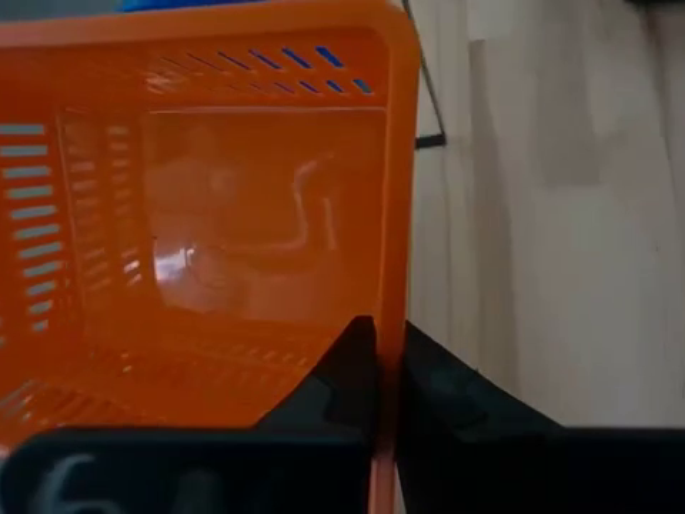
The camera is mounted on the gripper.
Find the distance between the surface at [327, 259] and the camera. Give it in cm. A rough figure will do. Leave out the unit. 19
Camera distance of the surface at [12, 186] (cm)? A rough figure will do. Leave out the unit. 19
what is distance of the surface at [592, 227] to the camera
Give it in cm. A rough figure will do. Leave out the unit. 35
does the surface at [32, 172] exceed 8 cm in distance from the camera Yes.
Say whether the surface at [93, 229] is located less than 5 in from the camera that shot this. No.
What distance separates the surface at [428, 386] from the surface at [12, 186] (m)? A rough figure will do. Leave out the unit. 0.19
